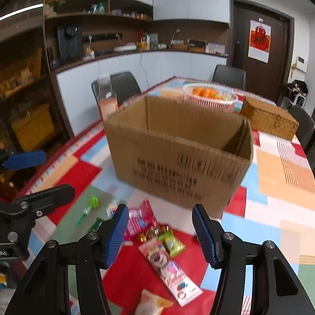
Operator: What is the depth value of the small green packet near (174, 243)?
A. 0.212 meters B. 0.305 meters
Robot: A. 0.212 meters
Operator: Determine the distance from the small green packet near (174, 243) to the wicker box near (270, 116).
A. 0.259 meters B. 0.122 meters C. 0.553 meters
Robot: C. 0.553 meters
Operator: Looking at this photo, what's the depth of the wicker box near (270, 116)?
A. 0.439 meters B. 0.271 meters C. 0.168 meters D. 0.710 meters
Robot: A. 0.439 meters
